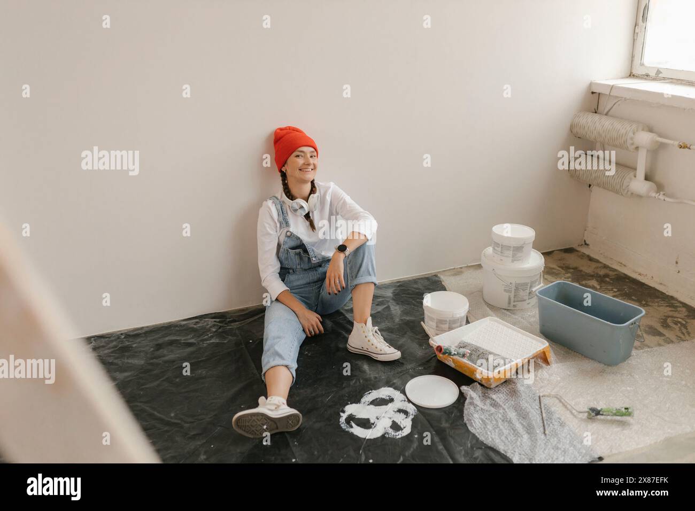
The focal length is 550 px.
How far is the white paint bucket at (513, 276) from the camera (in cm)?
226.6
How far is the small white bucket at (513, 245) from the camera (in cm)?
223.8
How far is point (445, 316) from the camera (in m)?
2.098
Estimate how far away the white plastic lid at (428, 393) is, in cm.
177.8
